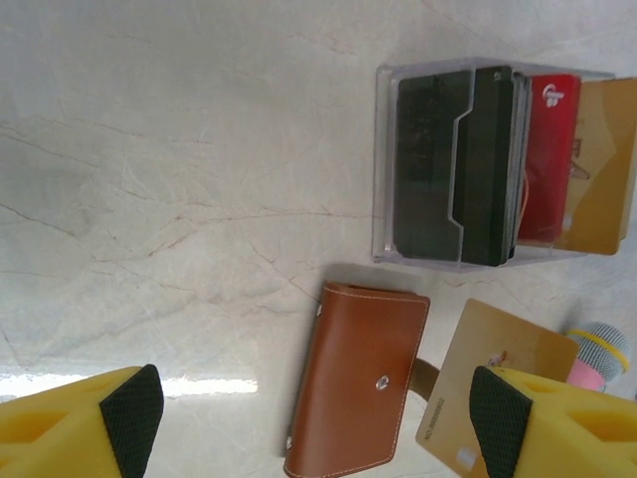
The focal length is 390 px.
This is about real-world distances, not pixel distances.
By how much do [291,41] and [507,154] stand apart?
0.111 meters

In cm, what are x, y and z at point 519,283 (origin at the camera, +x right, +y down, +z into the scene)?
(16.8, 3.5, 31.6)

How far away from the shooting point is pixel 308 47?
0.596 feet

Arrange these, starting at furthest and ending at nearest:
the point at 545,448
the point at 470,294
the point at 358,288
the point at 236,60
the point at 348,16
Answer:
1. the point at 470,294
2. the point at 358,288
3. the point at 348,16
4. the point at 236,60
5. the point at 545,448

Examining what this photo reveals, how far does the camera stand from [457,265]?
0.199 m

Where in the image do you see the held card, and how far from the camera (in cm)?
(483, 344), 19.4 cm

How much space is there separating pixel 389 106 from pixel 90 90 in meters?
0.144

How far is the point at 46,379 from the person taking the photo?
147mm

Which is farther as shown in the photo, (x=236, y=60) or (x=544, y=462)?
(x=236, y=60)

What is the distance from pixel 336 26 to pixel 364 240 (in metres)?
0.110

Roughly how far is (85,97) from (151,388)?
0.109 m

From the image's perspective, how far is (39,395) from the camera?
7.3 centimetres

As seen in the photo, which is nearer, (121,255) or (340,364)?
(121,255)

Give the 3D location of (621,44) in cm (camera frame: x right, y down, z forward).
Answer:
(27.0, -17.2, 33.9)

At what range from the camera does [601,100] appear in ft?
0.667

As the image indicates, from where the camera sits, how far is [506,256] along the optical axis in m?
0.189

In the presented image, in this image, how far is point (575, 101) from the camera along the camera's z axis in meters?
0.196

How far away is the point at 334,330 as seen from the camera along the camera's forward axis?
0.199m
